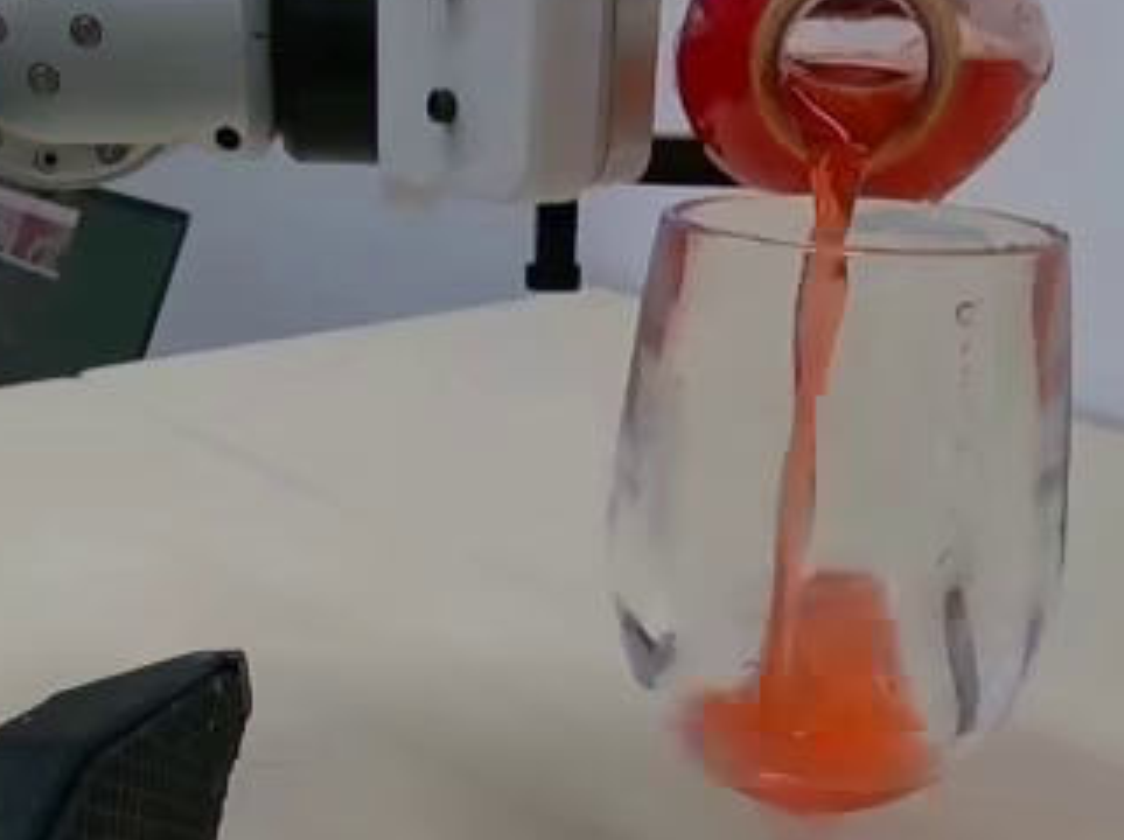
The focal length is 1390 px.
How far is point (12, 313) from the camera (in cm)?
97.7
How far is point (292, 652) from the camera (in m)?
0.44
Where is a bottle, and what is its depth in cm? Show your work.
Location: (859, 29)
Endpoints: (677, 42), (1048, 64)
Apparent size = sqrt((1048 - 677)**2 + (64 - 42)**2) = 372 px
Real size ~ 6.3 cm
Distance = focal length * real size / apparent size = 1390 * 6.3 / 372 = 23.5 cm
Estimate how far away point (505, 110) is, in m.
0.22
